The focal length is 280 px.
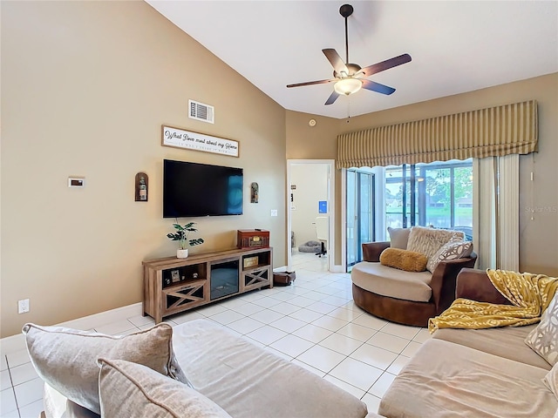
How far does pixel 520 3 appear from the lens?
255 centimetres

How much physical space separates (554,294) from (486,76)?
2909 mm

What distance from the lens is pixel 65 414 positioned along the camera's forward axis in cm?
94

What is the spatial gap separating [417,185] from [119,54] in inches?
192

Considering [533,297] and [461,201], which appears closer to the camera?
[533,297]

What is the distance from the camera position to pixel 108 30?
306cm

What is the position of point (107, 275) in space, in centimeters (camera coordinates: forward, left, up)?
(311, 190, -74)

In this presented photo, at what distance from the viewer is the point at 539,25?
2758mm

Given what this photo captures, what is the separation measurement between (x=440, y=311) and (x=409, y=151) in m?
2.54

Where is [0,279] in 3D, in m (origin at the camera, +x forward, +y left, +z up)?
(2.47, 2.46, -0.63)

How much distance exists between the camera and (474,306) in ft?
7.14

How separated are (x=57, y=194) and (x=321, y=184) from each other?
5938mm

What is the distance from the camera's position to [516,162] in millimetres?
3582

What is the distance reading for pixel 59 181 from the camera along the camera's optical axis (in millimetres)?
2768

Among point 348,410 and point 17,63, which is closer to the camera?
point 348,410

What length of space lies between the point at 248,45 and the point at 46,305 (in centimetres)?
374

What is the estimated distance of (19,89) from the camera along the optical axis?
253 cm

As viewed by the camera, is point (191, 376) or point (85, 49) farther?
point (85, 49)

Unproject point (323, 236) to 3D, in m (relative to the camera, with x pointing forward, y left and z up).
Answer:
(7.00, -1.10, -0.69)

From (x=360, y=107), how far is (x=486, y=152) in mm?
1992

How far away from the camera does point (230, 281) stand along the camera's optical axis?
12.8 ft

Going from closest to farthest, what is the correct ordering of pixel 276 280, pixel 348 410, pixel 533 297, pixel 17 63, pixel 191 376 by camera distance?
pixel 348 410 → pixel 191 376 → pixel 533 297 → pixel 17 63 → pixel 276 280

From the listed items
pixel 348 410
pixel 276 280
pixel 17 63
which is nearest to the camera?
pixel 348 410
